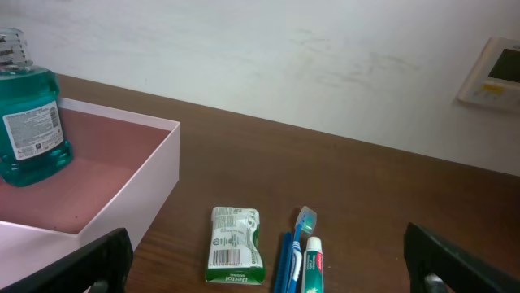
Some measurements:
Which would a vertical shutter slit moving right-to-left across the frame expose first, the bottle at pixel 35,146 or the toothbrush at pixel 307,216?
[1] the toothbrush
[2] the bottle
1

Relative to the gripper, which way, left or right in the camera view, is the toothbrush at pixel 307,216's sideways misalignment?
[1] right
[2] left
1

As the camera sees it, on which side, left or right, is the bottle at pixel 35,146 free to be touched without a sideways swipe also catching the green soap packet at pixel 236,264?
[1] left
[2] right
1

